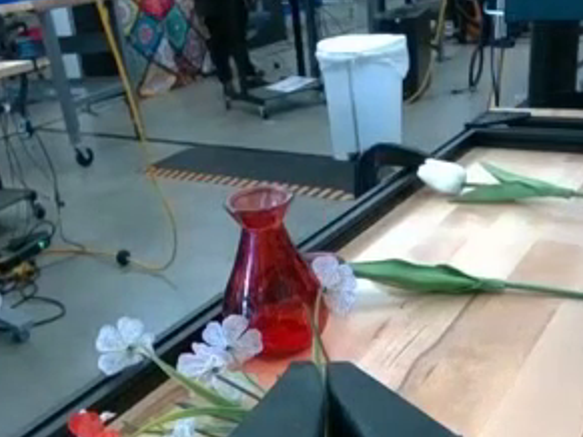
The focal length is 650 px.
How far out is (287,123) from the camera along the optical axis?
4.467 m

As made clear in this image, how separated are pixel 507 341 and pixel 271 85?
4847 millimetres

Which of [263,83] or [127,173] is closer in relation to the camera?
[127,173]

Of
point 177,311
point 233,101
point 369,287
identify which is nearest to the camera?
point 369,287

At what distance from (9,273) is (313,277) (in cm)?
251.8

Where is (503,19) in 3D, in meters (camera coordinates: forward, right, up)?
(1.093, 0.342, 0.320)

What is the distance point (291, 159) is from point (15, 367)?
2132 mm

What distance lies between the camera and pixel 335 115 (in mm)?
3527

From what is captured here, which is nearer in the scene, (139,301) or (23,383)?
(23,383)

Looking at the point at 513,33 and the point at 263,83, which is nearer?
the point at 513,33

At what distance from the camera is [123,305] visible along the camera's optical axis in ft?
7.563

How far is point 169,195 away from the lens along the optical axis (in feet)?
11.095

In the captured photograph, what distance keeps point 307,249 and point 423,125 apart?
3.627 meters

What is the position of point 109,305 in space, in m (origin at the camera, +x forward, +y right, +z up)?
(2.315, -0.664, -0.317)

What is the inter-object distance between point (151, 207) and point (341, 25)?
104.34 inches

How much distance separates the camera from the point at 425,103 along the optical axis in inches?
175.48

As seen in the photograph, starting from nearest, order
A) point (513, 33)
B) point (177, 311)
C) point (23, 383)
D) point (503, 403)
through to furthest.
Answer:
point (503, 403) < point (513, 33) < point (23, 383) < point (177, 311)

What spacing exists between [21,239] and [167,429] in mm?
2846

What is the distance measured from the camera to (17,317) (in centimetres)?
226.9

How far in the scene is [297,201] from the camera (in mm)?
3143

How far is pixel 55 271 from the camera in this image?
2.661 m

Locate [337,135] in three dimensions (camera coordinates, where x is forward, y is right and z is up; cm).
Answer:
(358.4, 24.4, 44.4)

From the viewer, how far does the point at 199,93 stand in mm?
5686
